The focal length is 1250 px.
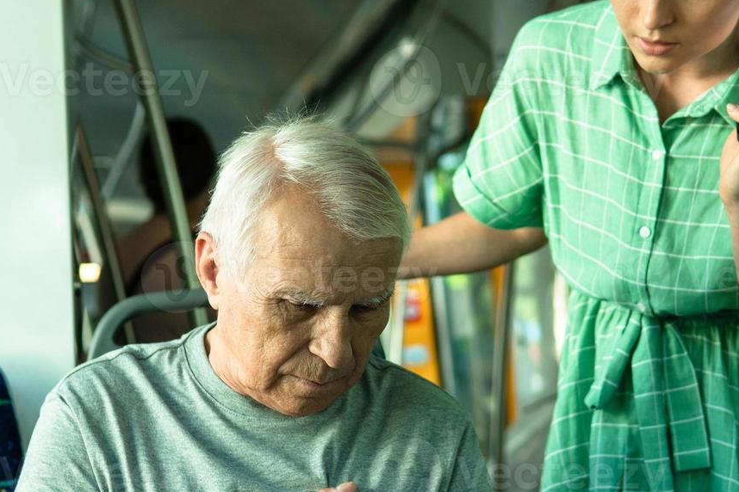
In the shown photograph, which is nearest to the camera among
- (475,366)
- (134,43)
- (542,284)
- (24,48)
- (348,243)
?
(348,243)

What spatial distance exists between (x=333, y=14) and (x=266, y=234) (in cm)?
588

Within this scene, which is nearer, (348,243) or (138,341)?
(348,243)

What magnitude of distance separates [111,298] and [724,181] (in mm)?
1971

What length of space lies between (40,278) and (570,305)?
0.88 metres

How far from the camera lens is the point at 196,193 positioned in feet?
13.8

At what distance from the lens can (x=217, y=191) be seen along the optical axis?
167 centimetres

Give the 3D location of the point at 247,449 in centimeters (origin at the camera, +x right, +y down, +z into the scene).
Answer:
(-16, 27, 167)

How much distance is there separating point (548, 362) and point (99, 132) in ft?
18.5

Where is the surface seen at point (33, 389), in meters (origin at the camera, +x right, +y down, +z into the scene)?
(-0.56, 0.24, 2.14)

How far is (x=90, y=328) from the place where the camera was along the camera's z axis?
93.7 inches

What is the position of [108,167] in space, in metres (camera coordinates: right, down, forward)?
(-2.07, -0.62, 10.23)

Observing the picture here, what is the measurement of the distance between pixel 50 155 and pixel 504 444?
2733mm

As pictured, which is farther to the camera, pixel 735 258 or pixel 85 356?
pixel 85 356

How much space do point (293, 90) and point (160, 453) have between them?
7081mm

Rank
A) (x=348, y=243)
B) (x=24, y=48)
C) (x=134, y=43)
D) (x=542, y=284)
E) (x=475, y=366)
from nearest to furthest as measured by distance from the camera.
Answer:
(x=348, y=243) < (x=24, y=48) < (x=134, y=43) < (x=542, y=284) < (x=475, y=366)

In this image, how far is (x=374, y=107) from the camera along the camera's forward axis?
793cm

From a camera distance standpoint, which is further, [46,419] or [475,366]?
[475,366]

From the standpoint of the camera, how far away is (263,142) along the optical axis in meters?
1.67

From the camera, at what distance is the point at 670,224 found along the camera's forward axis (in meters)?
1.81

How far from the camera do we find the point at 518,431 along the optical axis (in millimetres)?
4681

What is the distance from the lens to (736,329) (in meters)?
1.85

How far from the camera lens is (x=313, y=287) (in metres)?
1.59
